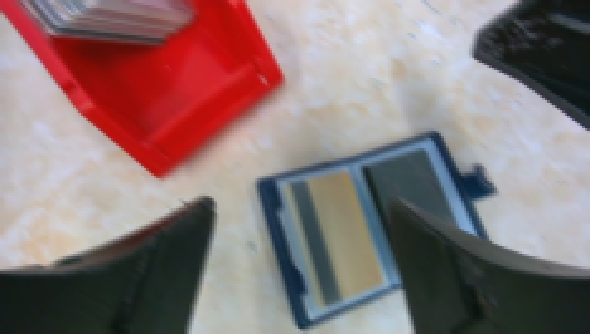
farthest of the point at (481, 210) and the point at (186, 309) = point at (481, 210)
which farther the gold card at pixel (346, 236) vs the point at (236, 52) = point at (236, 52)
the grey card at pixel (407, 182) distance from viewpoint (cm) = 23
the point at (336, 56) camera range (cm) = 27
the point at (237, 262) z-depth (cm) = 22
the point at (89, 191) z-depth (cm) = 24
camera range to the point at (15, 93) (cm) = 26
